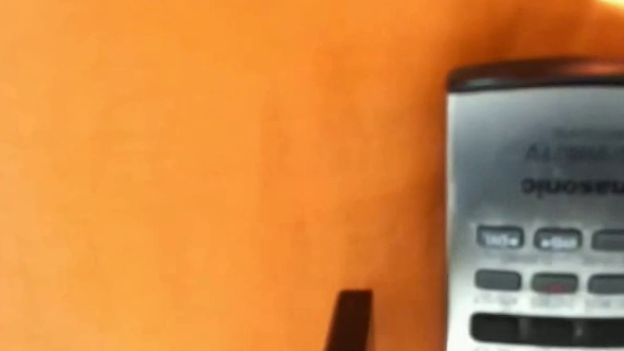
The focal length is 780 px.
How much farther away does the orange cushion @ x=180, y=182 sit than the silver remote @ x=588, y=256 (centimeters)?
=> The orange cushion @ x=180, y=182 is farther by 3.2 cm.
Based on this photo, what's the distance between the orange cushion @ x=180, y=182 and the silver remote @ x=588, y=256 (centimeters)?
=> About 8.2 cm apart.
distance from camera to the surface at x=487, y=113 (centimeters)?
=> Roughly 12.6 cm.
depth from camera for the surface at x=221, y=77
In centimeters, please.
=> 15.5 cm.
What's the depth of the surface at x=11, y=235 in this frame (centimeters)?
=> I'd estimate 18.8 cm.
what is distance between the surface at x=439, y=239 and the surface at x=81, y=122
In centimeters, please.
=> Roughly 7.8 cm.
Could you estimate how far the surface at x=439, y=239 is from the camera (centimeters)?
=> Roughly 15.2 cm from the viewpoint.
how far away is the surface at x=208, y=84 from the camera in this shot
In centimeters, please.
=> It's about 15.7 cm away.
